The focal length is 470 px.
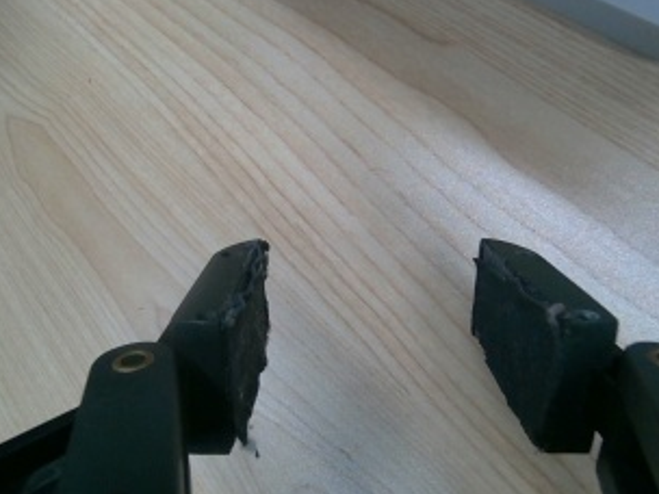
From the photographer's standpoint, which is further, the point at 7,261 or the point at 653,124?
the point at 7,261

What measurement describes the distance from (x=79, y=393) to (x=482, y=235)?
15.1 cm

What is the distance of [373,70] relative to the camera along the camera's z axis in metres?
0.152

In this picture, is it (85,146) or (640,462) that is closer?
(640,462)

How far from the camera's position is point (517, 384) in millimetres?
82

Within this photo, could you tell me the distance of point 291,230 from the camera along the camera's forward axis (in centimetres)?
15.2

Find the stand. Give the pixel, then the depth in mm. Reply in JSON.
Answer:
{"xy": [657, 20], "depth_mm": 113}

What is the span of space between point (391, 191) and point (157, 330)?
9.3 cm

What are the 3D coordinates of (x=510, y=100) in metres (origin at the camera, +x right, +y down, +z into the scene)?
(0.052, -0.042, 0.134)

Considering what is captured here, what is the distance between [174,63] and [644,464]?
18.8 centimetres

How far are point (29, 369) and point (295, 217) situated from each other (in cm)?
12.4

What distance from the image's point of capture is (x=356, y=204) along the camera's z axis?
0.477 feet

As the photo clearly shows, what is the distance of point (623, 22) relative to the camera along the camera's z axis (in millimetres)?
120

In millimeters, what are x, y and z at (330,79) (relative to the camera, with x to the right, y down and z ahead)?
(0, -56, 157)

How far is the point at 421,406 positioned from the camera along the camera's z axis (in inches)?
5.02

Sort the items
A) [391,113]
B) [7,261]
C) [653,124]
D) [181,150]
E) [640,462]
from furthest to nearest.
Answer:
[7,261] → [181,150] → [391,113] → [653,124] → [640,462]

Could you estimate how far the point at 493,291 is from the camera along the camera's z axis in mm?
90

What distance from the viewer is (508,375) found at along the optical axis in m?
0.086
